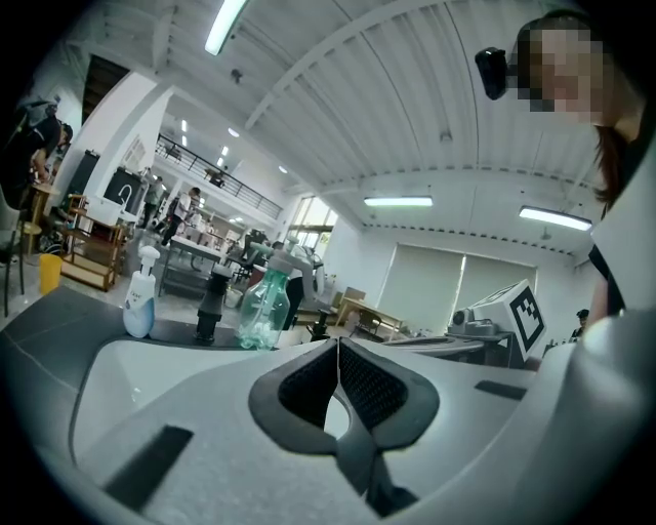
From point x=276, y=225 to the spray bottle located at x=263, y=307 it is four hundred ninety-nine centimetres.
From where the picture was taken, the spray bottle located at x=263, y=307 is about thirty-seven centimetres away.
The z-distance from the camera to point x=322, y=179 is three hundred nine centimetres.
